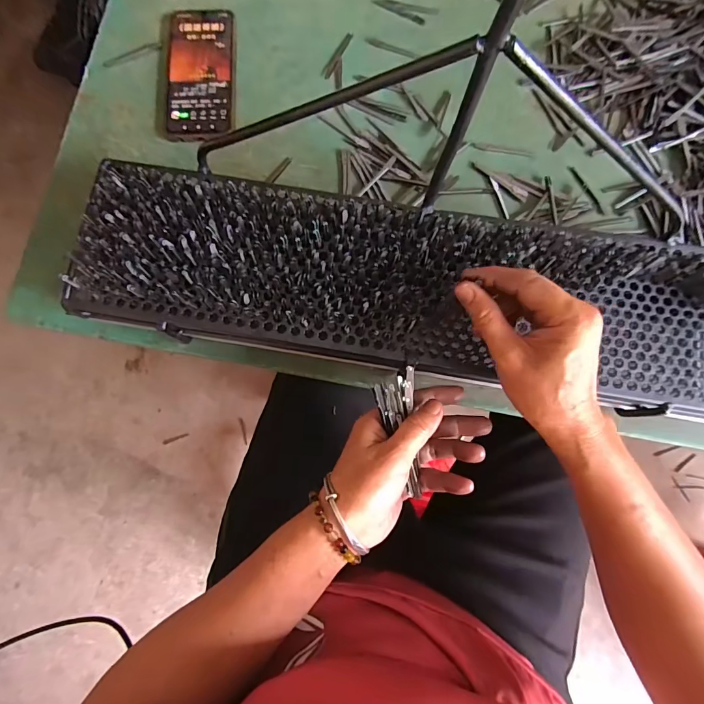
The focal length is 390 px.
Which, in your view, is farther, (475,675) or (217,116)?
(217,116)

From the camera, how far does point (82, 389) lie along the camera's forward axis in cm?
100.9

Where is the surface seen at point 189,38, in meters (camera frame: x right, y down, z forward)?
(-0.187, -0.358, 0.453)

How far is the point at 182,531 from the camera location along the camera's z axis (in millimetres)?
946

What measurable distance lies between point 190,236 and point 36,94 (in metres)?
1.293

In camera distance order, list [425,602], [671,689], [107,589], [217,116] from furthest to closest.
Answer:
[107,589], [217,116], [425,602], [671,689]

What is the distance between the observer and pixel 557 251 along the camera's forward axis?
34.1cm

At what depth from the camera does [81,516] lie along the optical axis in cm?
98.4

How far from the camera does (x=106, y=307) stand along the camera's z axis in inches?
13.42

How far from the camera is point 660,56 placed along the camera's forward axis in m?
0.447

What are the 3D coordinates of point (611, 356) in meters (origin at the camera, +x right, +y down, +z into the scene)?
(0.218, 0.004, 0.333)

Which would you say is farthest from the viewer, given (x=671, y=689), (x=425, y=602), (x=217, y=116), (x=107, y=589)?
(x=107, y=589)

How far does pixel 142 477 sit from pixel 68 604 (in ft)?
1.107

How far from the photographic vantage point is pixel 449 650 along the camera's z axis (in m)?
0.291

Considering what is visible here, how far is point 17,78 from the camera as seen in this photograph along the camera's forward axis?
45.13 inches

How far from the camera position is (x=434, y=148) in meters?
0.442

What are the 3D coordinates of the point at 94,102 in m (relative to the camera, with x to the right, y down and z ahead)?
(-0.294, -0.283, 0.447)

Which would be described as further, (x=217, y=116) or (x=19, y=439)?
(x=19, y=439)

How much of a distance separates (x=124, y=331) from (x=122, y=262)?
0.099 meters

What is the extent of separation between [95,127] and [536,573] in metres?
0.676

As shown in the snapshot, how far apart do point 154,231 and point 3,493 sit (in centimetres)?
106.9

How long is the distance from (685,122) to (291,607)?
1.992 feet
